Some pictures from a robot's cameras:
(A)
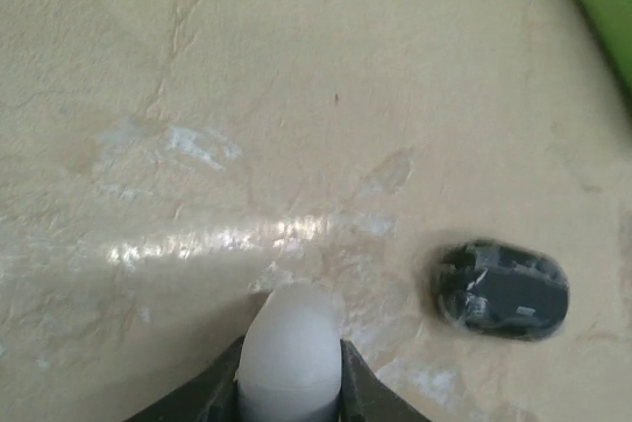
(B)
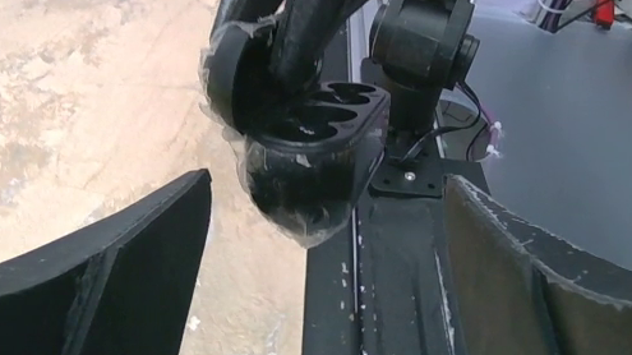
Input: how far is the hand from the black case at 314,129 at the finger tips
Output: 4.6 cm in a straight line.
